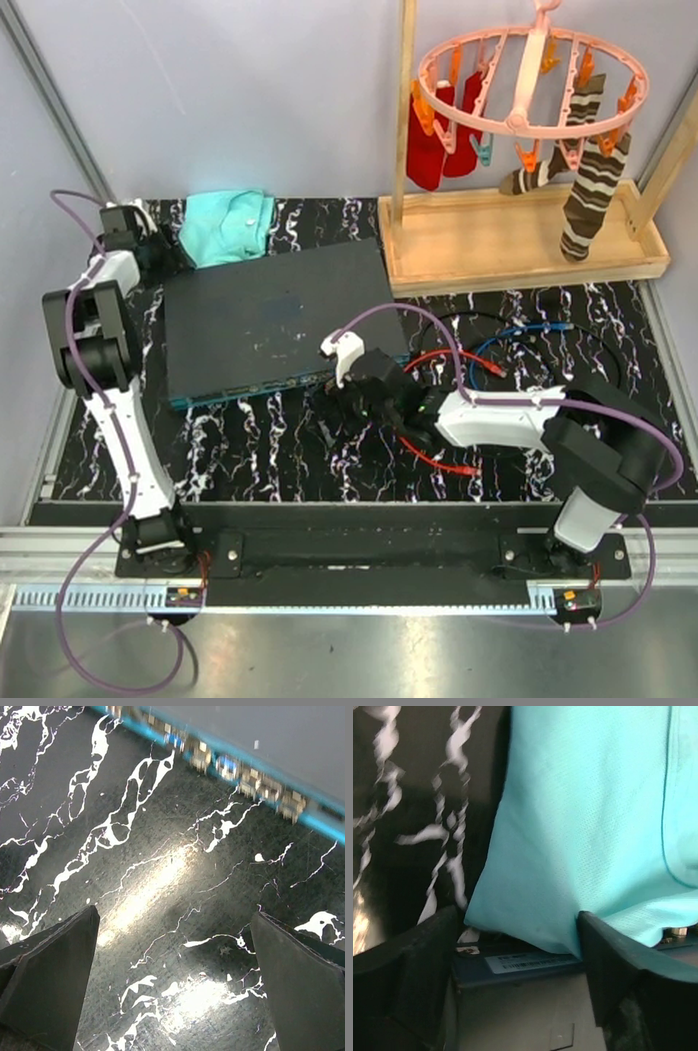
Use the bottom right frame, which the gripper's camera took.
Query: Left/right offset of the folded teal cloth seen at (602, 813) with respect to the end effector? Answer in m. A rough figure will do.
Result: Estimate: 0.04 m right.
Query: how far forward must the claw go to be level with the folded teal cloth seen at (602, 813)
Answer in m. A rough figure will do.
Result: Around 0.03 m to go.
